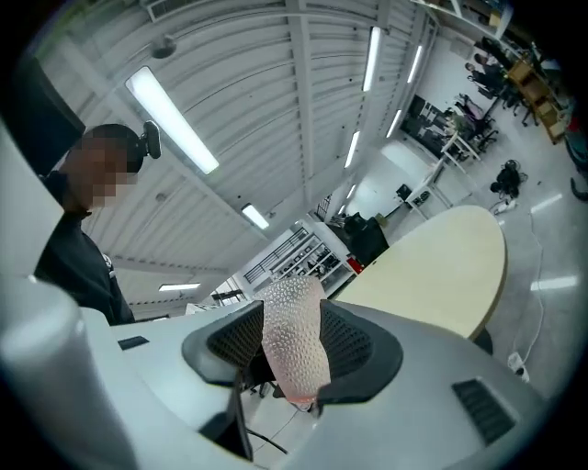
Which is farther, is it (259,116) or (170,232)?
(170,232)

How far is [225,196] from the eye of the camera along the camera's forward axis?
2.393 m

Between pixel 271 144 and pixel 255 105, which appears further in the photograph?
pixel 271 144

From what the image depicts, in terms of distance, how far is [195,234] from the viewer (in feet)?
8.109

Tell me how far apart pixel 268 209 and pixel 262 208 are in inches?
8.54

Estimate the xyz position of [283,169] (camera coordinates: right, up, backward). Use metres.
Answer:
(-0.178, 1.363, -2.871)

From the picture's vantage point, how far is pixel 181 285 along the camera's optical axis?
2.658m

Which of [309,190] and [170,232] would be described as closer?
[170,232]

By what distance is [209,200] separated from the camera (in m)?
2.180

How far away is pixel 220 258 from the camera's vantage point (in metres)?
3.836

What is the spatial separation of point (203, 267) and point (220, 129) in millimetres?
3508

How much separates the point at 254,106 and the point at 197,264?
3688mm

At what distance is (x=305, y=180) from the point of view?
145.03 inches

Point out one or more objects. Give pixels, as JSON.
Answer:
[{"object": "cup", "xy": [292, 322]}]

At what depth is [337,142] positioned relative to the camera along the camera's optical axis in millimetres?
3288

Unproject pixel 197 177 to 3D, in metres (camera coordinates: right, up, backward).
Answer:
(-1.195, 0.696, -1.519)

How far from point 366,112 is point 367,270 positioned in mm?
3976

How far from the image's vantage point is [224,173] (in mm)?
2003
